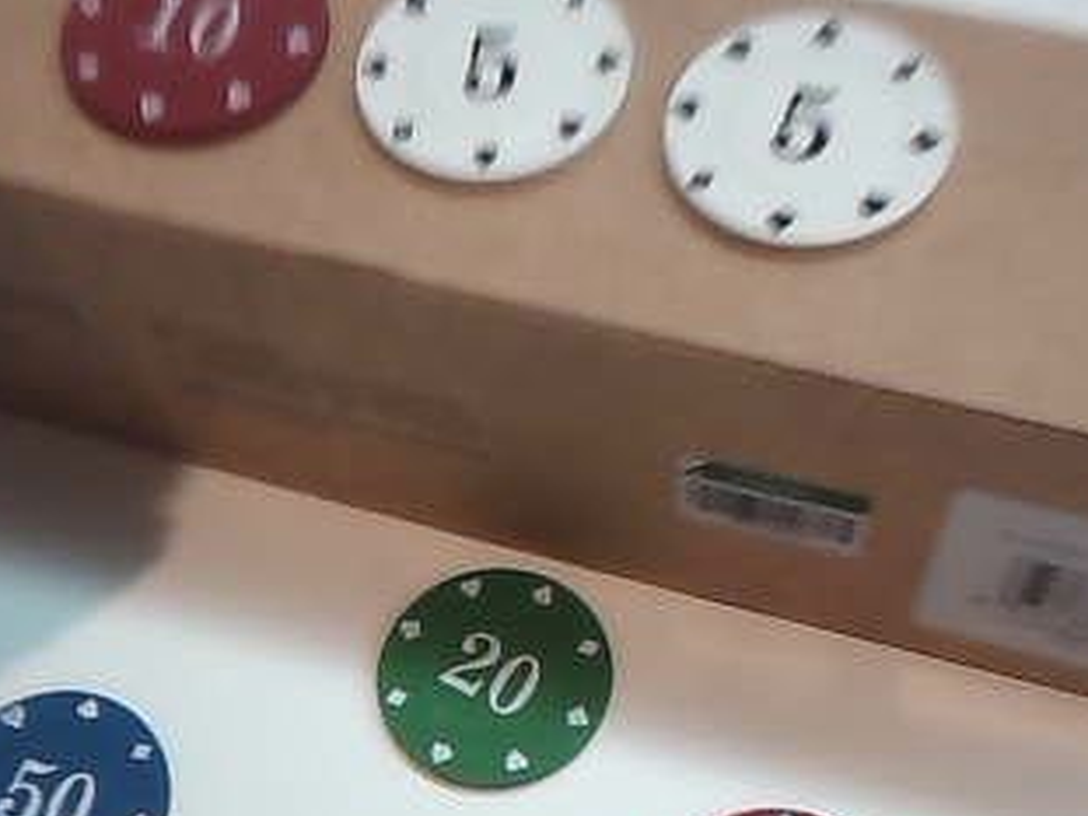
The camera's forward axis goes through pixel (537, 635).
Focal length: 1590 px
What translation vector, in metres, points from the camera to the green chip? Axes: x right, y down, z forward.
(-0.006, 0.003, 0.260)
